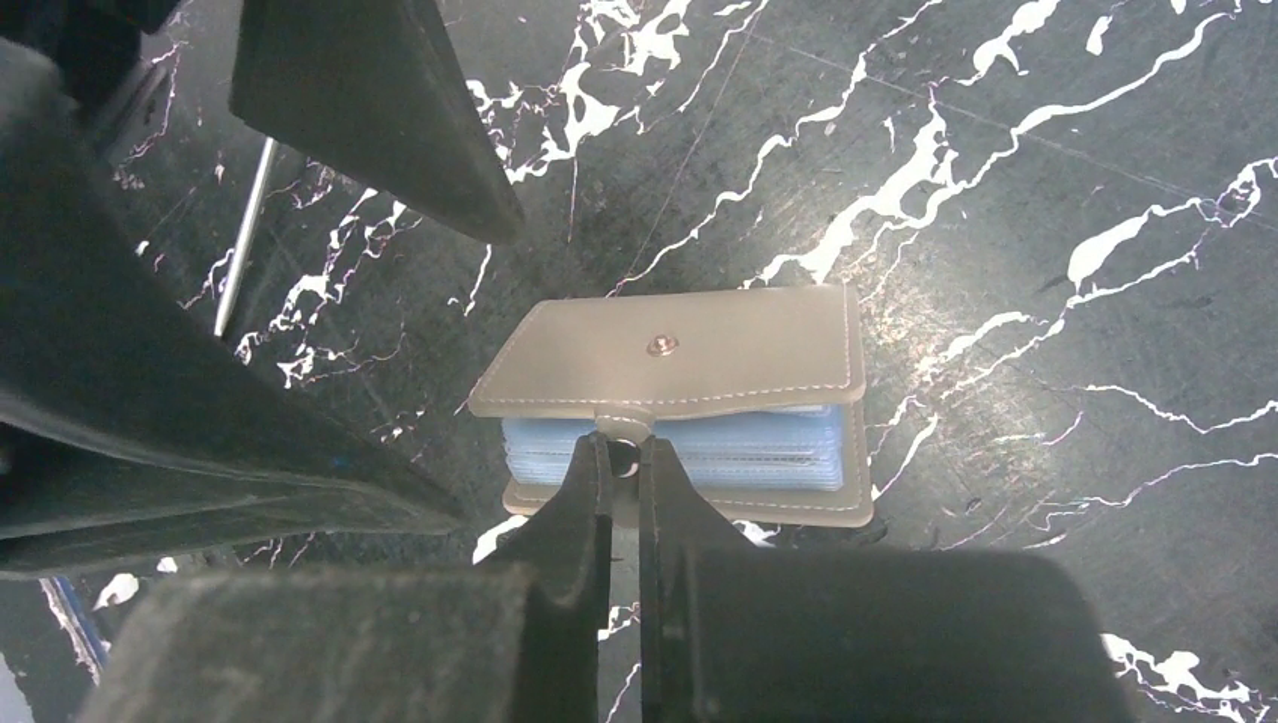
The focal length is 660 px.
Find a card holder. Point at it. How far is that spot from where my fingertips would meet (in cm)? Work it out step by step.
Where the fingertips would meet: pixel (631, 452), depth ~ 14.9 cm
Card holder: pixel (716, 369), depth ~ 16.9 cm
Ahead = object depth - fingertip depth = 16.9 - 14.9 = 2.0 cm
Right of the fingertips ~ 2.2 cm
Down from the fingertips ~ -1.9 cm
Straight-line distance = sqrt(ahead**2 + right**2 + down**2) = sqrt(2.0**2 + 2.2**2 + (-1.9)**2) = 3.5 cm
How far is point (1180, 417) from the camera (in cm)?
19.0
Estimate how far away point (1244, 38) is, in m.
0.185
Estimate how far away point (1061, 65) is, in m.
0.197
